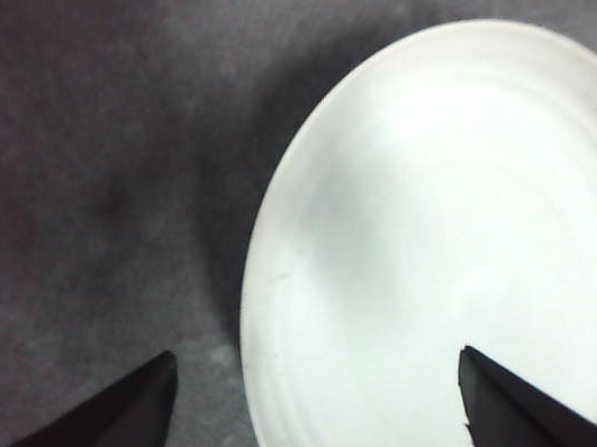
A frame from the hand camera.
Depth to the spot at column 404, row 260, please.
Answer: Roughly 19.6 cm.
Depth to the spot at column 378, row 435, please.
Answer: Roughly 18.4 cm.
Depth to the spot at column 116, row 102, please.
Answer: Roughly 18.1 cm.
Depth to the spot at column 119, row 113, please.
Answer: Roughly 18.1 cm.
